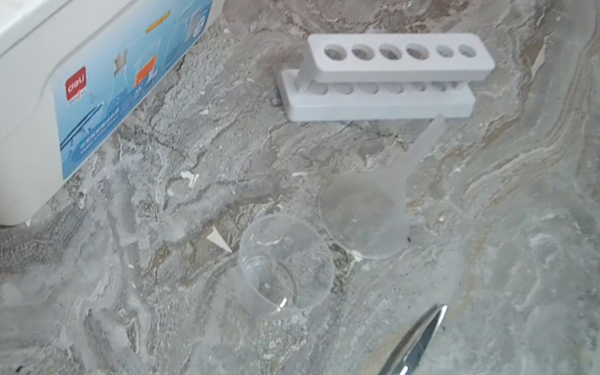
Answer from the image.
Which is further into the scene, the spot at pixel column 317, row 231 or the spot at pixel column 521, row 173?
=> spot at pixel column 521, row 173
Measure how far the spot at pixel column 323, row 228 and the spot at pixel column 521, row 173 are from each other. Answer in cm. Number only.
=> 17.4
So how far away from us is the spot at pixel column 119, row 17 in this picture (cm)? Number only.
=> 22.0
